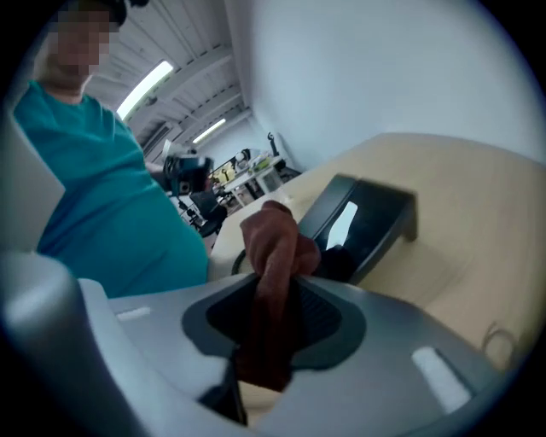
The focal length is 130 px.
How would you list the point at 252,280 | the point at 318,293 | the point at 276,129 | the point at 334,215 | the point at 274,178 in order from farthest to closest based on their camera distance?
the point at 276,129
the point at 274,178
the point at 334,215
the point at 252,280
the point at 318,293

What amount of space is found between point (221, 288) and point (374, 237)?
125 millimetres

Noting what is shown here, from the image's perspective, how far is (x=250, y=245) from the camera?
11.0 cm

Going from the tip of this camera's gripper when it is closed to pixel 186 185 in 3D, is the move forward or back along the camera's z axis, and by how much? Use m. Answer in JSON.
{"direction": "forward", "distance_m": 0.197}

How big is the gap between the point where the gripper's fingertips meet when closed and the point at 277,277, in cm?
2.3

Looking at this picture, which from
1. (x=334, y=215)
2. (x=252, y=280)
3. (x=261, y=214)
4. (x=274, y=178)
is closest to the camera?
(x=252, y=280)

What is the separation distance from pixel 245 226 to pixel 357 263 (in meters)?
0.108

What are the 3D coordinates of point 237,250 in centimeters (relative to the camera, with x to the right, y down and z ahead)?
(-9.7, 9.9, 34.0)

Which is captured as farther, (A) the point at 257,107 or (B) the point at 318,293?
(A) the point at 257,107

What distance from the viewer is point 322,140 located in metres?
1.233

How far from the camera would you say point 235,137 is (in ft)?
14.251

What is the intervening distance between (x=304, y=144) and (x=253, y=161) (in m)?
1.718

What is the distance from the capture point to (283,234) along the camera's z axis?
10.6 centimetres

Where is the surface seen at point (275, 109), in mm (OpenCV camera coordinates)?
(39, -1782, 1842)

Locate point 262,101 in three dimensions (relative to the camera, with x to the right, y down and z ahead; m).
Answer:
(-0.211, -2.289, 2.109)

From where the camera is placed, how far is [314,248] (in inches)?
4.43

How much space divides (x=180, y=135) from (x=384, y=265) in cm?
468.8

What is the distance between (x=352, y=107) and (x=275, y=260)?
99.7cm

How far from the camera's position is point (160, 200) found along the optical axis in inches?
10.16

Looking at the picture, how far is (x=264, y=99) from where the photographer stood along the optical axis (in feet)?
6.410

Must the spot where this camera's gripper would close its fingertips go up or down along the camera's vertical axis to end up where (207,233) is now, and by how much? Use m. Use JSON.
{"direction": "down", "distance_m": 0.229}

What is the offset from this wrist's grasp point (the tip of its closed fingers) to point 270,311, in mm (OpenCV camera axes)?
(5, 15, -29)

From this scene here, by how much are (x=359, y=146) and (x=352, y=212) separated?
0.602 meters

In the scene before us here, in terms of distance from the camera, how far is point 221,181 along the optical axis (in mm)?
4551

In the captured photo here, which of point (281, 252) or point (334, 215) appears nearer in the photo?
point (281, 252)

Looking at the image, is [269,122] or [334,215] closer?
[334,215]

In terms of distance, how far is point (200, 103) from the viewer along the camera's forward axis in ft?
8.319
